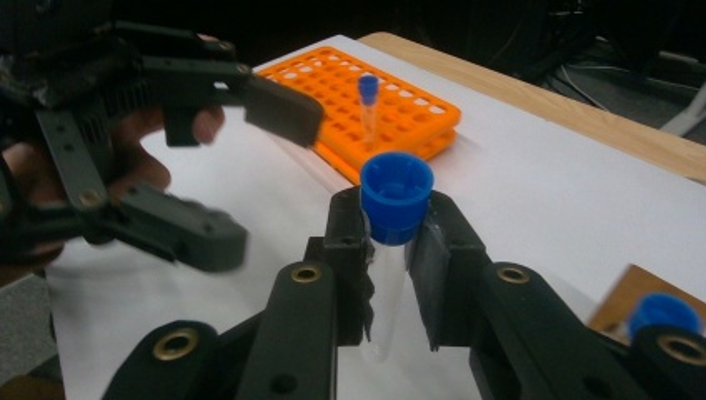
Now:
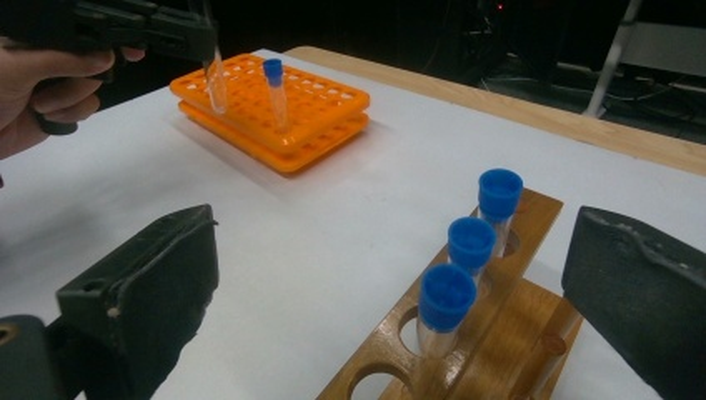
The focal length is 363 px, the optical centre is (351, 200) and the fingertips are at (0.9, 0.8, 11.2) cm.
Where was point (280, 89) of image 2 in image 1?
[374, 106]
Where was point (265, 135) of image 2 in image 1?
[348, 149]
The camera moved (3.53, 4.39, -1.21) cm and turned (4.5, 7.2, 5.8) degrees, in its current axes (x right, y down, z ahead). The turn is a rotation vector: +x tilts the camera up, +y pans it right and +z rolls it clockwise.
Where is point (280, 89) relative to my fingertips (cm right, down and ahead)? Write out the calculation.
Same point in image 1: (374, 106)
Lens distortion: small
With the camera's turn undone = (374, 106) rotated by (-4.5, -7.2, -5.8) degrees = (320, 136)
Shift in y = 136 - 89 = 47 px
Pixels from centre = 136 - 200 = -64 px
Depth = (focal length * move down - pixels from centre * move ahead) / shift = (363 * 4.39 - (-64) * (-1.21)) / 47 = (1593.57 - 77.44) / 47 = 1516.13 / 47 = 32.3 cm
Right of the camera = (x - centre x) * depth / focal length = (280 - 351) * 32.3 / 363 = -6.3 cm
Down from the camera = (y - centre y) * depth / focal length = (89 - 200) * 32.3 / 363 = -9.9 cm
Offset = (right, down, depth) - fingertips = (-6.3, -9.9, 32.3) - (0.9, 0.8, 11.2) = (-7.2, -10.7, 21.1) cm
Would the fingertips close on that exact spot? no
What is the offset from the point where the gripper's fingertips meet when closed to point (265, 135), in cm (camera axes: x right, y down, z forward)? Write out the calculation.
Same point in image 1: (348, 149)
Lens distortion: small
With the camera's turn undone = (348, 149) rotated by (-4.5, -7.2, -5.8) degrees = (299, 180)
Shift in y = 180 - 135 = 45 px
Pixels from centre = 180 - 200 = -20 px
Depth = (focal length * move down - pixels from centre * move ahead) / shift = (363 * 4.39 - (-20) * (-1.21)) / 45 = (1593.57 - 24.2) / 45 = 1569.37 / 45 = 34.9 cm
Right of the camera = (x - centre x) * depth / focal length = (265 - 351) * 34.9 / 363 = -8.3 cm
Down from the camera = (y - centre y) * depth / focal length = (135 - 200) * 34.9 / 363 = -6.2 cm
Offset = (right, down, depth) - fingertips = (-8.3, -6.2, 34.9) - (0.9, 0.8, 11.2) = (-9.2, -7.0, 23.7) cm
Would the fingertips close on that exact spot? no
